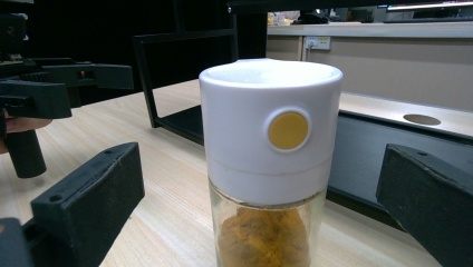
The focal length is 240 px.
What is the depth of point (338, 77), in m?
0.089
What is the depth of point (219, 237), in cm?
12.6
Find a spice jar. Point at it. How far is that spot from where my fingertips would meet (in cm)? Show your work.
Where the fingertips would meet: at (255, 147), depth ≈ 11.2 cm
Spice jar: at (270, 167), depth ≈ 9.4 cm
Forward = object depth - fingertip depth = 9.4 - 11.2 = -1.8 cm
Right of the fingertips ≈ 0.5 cm
Down from the fingertips ≈ 0.7 cm
Total distance = sqrt(forward^2 + right^2 + down^2) = sqrt((-1.8)^2 + 0.5^2 + 0.7^2) = 2.0 cm
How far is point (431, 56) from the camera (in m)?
1.283
